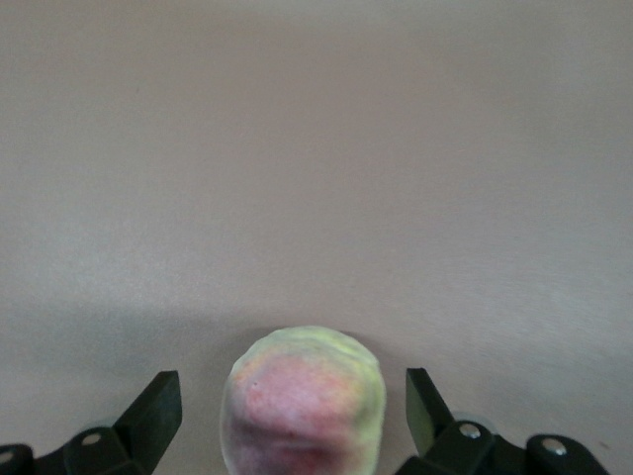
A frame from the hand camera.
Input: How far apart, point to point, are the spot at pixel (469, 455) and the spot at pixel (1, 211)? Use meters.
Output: 0.281 m
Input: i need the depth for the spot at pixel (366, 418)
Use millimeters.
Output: 155 mm
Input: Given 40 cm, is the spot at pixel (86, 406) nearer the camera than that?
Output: yes
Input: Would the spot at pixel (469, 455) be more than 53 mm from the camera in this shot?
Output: yes
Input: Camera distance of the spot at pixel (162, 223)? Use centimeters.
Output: 22.6 cm
